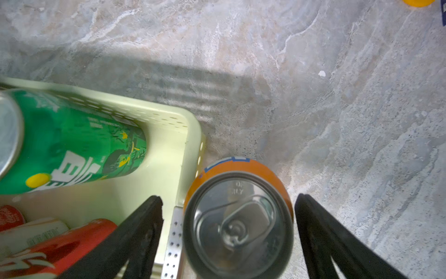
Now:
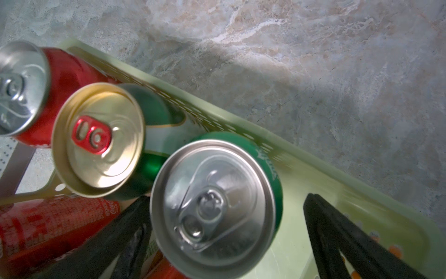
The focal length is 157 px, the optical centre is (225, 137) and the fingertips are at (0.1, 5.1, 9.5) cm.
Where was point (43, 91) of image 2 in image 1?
out of view
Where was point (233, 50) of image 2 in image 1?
[100, 44]
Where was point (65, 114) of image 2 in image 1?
out of view
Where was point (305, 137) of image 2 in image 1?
[173, 98]
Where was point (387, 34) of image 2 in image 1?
[214, 2]
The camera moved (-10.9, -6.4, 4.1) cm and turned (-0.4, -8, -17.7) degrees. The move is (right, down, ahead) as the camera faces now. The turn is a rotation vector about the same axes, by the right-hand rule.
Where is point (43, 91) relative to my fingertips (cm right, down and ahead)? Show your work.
Same point in image 1: out of view, so can't triangulate
Depth by eye ≈ 8.7 cm
Right of the camera = (x − centre x) × depth ÷ focal length = (43 − 225) × 8.7 ÷ 157 = -10.1 cm
Down from the camera = (y − centre y) × depth ÷ focal length = (91 − 137) × 8.7 ÷ 157 = -2.5 cm
Offset = (right, down, depth) − fingertips = (-10.1, -2.5, 8.7) − (0.1, 5.1, 9.5) = (-10.2, -7.6, -0.8) cm
Is that point where the fingertips would close? no
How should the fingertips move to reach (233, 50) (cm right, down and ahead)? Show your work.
Same point in image 1: (100, 44)
Lens distortion: small
Corrected for the turn = (100, 44) rotated by (0.4, 8, 17.7) degrees = (162, 22)
Disparity in x = 162 − 233 = -71 px
Pixels from centre = 162 − 225 = -63 px
Depth = (focal length × move right − pixels from centre × move ahead) ÷ disparity = (157 × (-10.9) − (-63) × 4.1) ÷ (-71) = (-1711.3 − (-258.3)) ÷ (-71) = -1453 ÷ (-71) = 20.5 cm
Right of the camera ≈ 0.9 cm
Down from the camera ≈ -10.7 cm
Offset = (right, down, depth) − fingertips = (0.9, -10.7, 20.5) − (0.1, 5.1, 9.5) = (0.8, -15.8, 11.0) cm
Is that point where the fingertips would close? no
